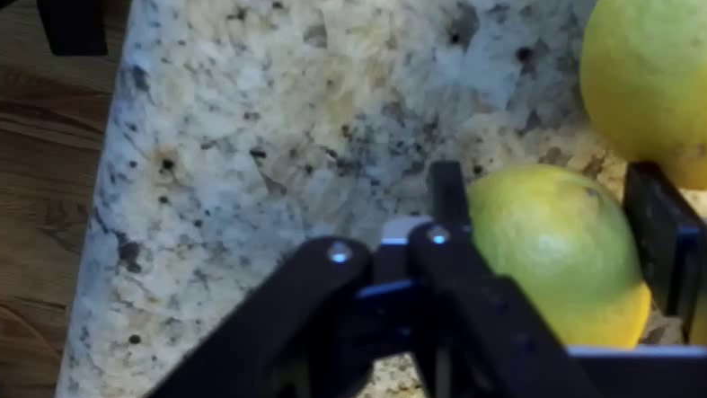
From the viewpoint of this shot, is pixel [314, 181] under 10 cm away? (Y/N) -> N
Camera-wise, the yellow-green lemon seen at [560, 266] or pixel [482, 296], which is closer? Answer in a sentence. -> For the yellow-green lemon seen at [560, 266] versus pixel [482, 296], closer to the camera is pixel [482, 296].
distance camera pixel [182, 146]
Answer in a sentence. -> In this image, the depth of pixel [182, 146] is roughly 19.7 cm.
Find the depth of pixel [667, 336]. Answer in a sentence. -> Measured from the camera, pixel [667, 336] is 24.1 cm away.
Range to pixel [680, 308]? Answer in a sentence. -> In camera coordinates, pixel [680, 308] has a depth of 13.1 cm.
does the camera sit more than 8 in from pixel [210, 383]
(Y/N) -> N
